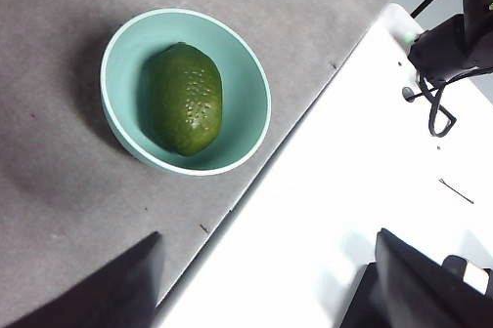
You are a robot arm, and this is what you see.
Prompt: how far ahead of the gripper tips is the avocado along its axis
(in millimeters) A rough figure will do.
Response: 182mm

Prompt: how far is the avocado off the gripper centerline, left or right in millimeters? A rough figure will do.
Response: 62mm left

